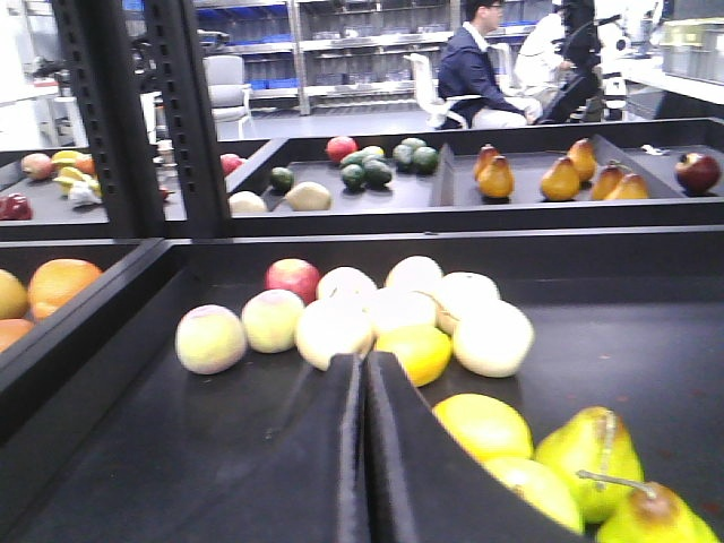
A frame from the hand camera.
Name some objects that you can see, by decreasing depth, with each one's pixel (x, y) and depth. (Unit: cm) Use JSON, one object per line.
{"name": "red apple", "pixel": [35, 165], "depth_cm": 158.6}
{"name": "red apple", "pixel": [337, 147], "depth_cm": 151.1}
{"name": "orange pear", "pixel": [488, 153], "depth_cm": 122.4}
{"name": "orange pear", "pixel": [582, 154], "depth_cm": 119.7}
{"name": "orange pear", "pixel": [497, 180], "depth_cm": 114.6}
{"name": "orange pear", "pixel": [561, 181], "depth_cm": 111.1}
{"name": "red apple", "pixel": [697, 173], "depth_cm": 108.4}
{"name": "orange pear", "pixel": [611, 175], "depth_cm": 101.4}
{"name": "orange pear", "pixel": [631, 186], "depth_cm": 95.8}
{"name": "red apple", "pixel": [299, 276], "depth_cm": 73.6}
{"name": "orange fruit", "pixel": [54, 283], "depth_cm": 73.5}
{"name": "yellow lemon", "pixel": [423, 352], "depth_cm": 57.2}
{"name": "yellow lemon", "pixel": [487, 428], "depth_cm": 44.6}
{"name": "green yellow pear", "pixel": [596, 439], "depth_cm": 39.7}
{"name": "green yellow pear", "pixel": [649, 511], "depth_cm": 32.8}

